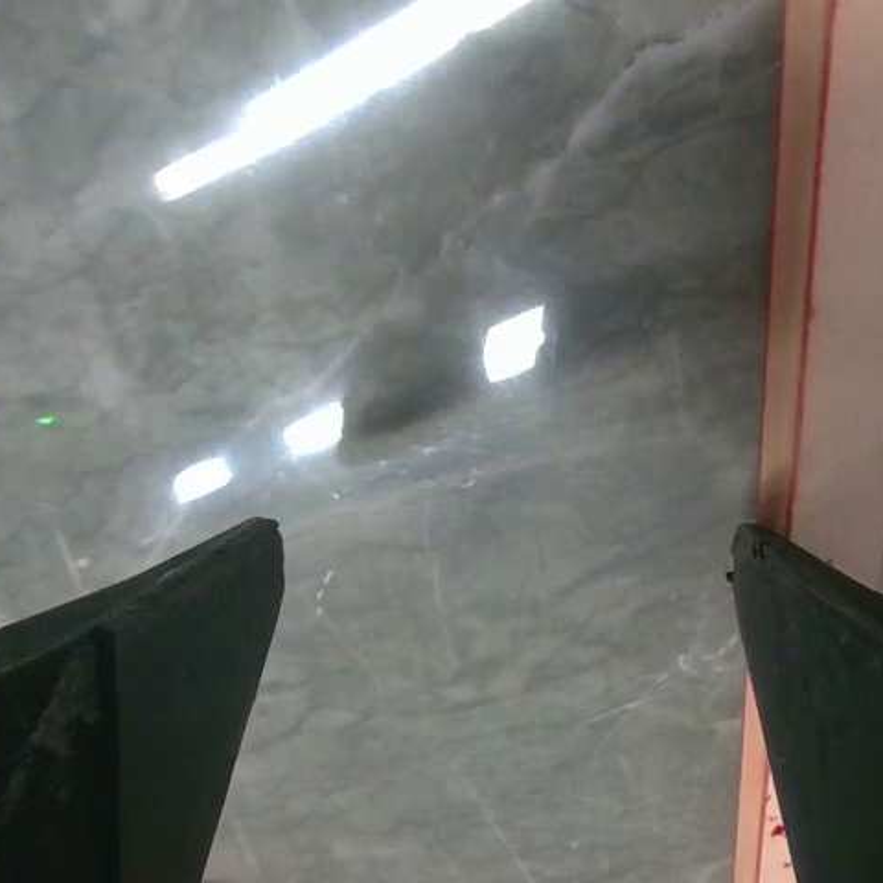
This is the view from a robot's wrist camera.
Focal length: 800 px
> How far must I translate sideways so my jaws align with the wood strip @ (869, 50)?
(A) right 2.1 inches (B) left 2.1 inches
A
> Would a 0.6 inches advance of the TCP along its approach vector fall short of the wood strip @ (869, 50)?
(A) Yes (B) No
A
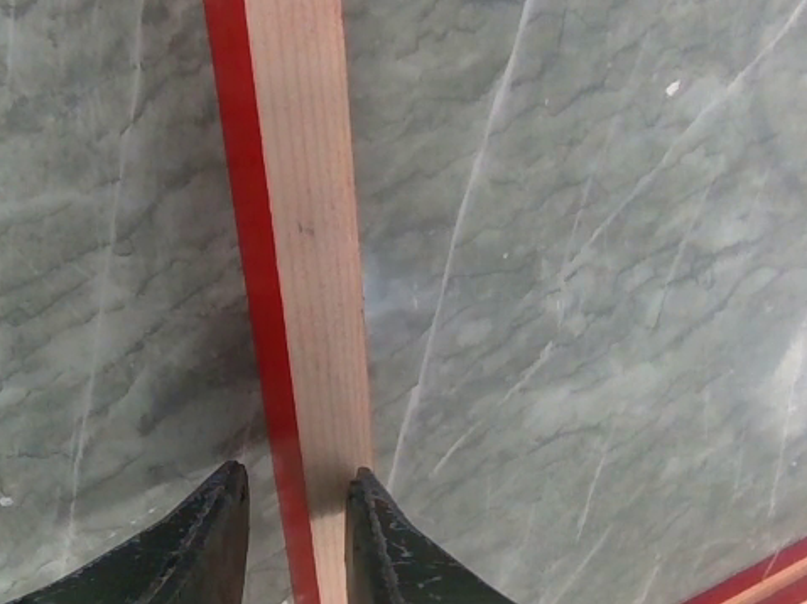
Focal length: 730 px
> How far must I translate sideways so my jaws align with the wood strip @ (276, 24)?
Left 0.1 inches
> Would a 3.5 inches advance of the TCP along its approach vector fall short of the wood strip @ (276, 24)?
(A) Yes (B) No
B
